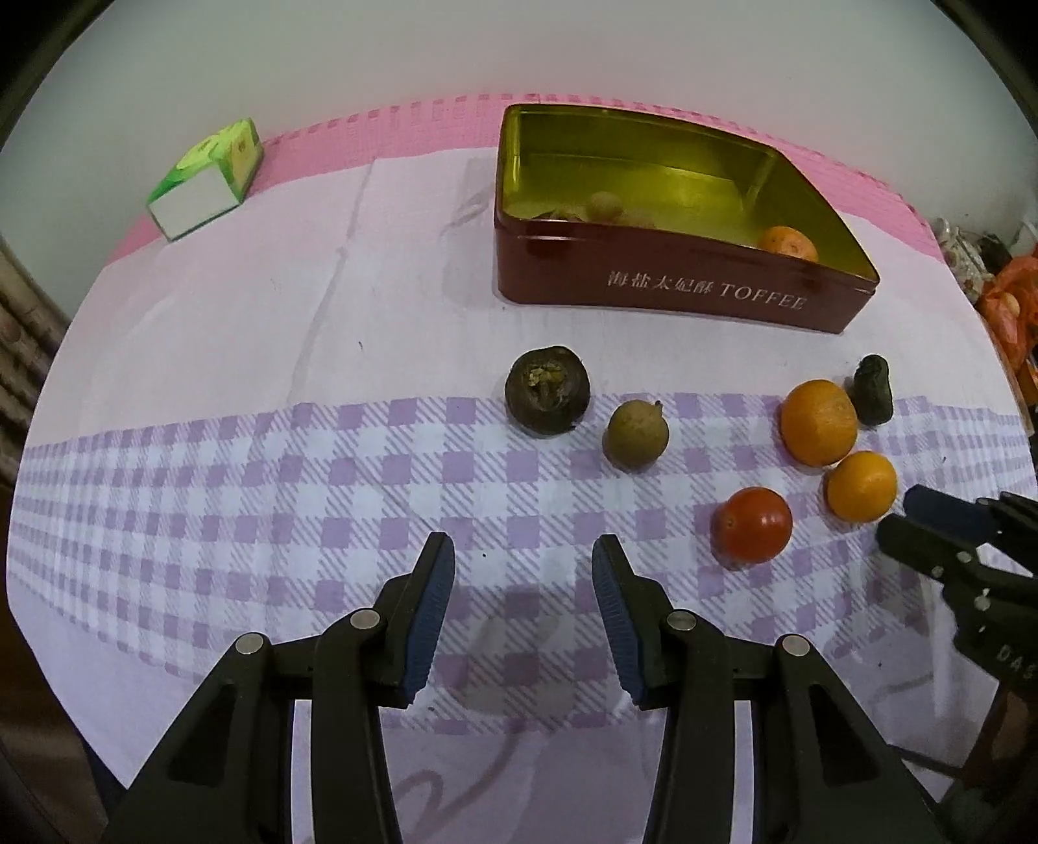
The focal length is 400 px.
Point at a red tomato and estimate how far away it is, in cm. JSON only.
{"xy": [754, 520], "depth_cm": 12.7}
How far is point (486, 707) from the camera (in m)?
0.124
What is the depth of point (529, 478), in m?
0.159
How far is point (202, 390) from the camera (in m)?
0.178
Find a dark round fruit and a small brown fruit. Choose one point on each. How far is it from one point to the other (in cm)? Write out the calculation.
Dark round fruit: pixel (545, 388), depth ≈ 15.2 cm
Small brown fruit: pixel (636, 437), depth ≈ 14.6 cm
Gap across the image ≈ 3.9 cm
Depth gap = 15.2 − 14.6 = 0.6 cm
Distance = √(gap across the image² + depth gap²) = √(3.9² + 0.6²) = 3.9 cm
